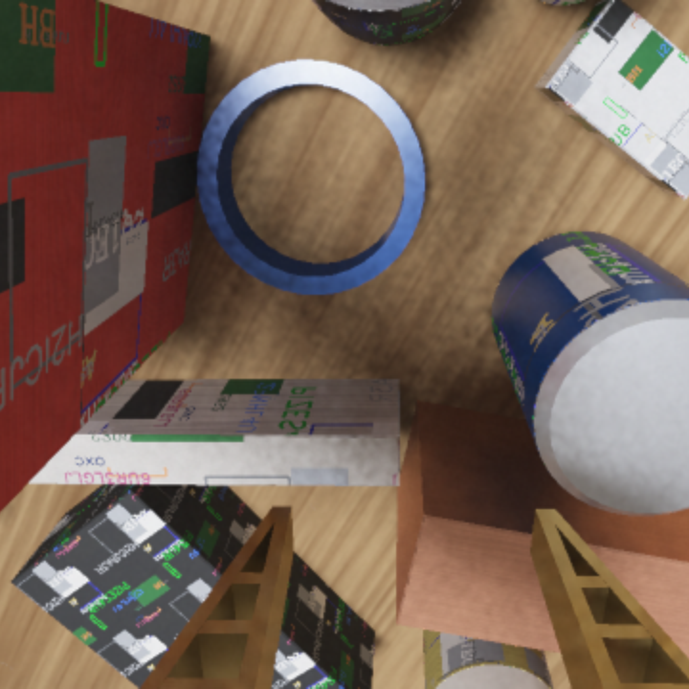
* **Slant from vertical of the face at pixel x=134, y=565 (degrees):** 90
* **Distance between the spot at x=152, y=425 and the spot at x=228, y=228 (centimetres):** 9
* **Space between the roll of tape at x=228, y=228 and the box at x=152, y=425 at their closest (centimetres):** 5
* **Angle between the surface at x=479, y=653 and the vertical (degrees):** 0
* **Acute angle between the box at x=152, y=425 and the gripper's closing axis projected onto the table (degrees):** 2
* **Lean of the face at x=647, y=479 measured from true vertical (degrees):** 90
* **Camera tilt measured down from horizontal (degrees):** 68
